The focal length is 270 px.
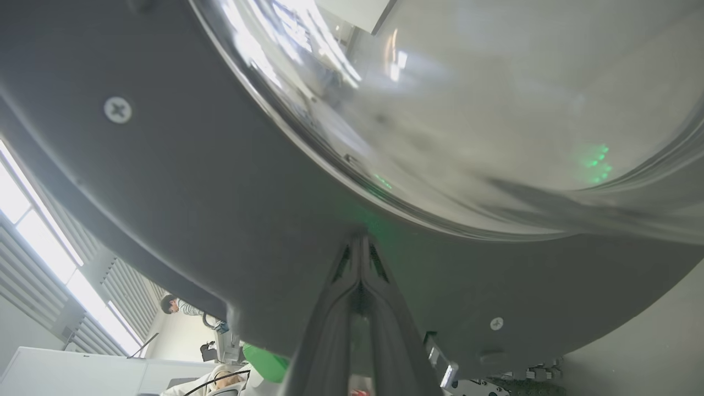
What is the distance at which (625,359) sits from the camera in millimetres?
358

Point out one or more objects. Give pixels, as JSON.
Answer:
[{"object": "person", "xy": [179, 304]}]
